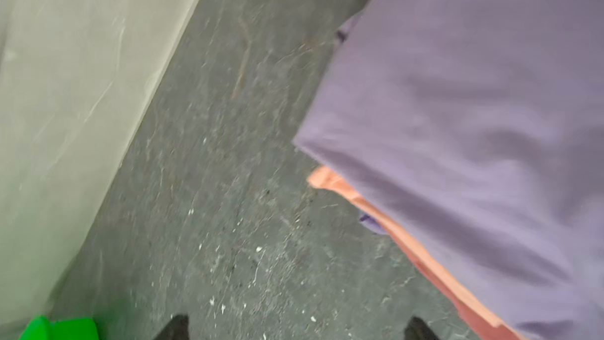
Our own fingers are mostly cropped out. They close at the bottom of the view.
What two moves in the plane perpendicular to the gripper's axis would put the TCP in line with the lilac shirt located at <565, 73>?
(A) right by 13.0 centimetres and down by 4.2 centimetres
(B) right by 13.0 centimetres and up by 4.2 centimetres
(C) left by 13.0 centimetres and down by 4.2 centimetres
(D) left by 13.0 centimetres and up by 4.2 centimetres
(B)
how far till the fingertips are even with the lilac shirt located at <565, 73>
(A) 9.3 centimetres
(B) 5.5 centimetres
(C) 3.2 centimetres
(A)
